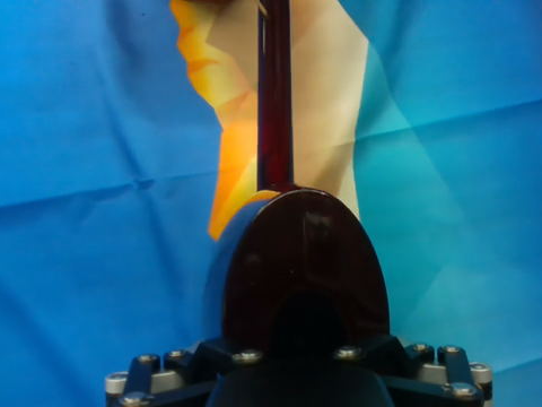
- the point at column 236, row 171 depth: 0.405 meters
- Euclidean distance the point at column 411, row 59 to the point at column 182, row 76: 0.187 meters
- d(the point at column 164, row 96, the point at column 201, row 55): 0.044 meters
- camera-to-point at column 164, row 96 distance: 0.406 meters
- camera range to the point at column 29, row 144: 0.404 meters
